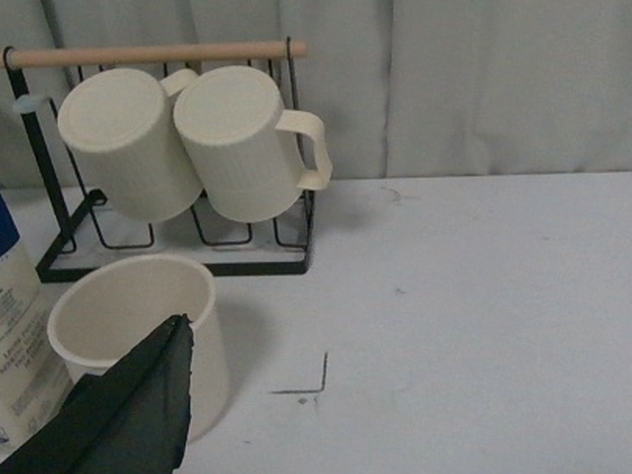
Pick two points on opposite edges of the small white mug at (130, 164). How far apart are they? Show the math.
Actual span ≈ 11.6 cm
Opposite edges: (125, 70), (133, 219)
Apparent span = √((133 − 125)² + (219 − 70)²) = 149 px
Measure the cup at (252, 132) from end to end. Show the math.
Actual span ≈ 11.7 cm
Opposite edges: (222, 67), (288, 208)
Apparent span = √((288 − 222)² + (208 − 67)²) = 156 px
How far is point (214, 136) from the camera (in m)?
0.417
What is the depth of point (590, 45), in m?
0.552
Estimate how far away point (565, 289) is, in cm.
50.0
